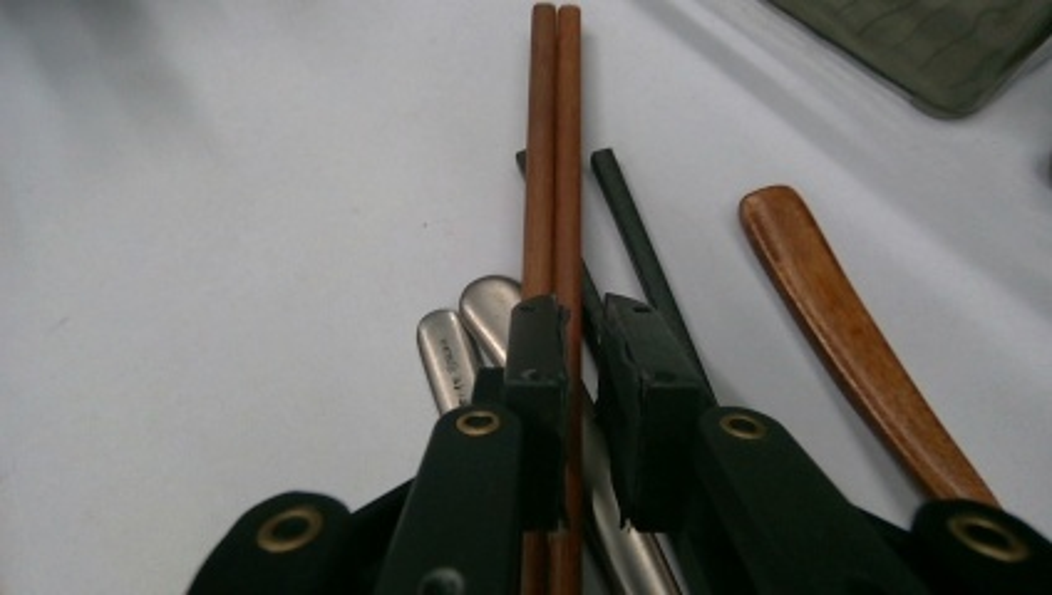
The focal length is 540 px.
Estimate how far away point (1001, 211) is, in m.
0.135
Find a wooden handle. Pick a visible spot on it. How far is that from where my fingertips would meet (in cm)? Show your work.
Where the fingertips would meet: at (568, 329), depth ≈ 11.2 cm
Wooden handle: at (782, 231), depth ≈ 13.3 cm
Forward = object depth - fingertip depth = 13.3 - 11.2 = 2.1 cm
Right of the fingertips ≈ 5.5 cm
Down from the fingertips ≈ -2.3 cm
Total distance = √(forward² + right² + down²) = √(2.1² + 5.5² + (-2.3)²) = 6.3 cm
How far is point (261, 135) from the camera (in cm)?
17.4
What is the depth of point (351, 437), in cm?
12.9
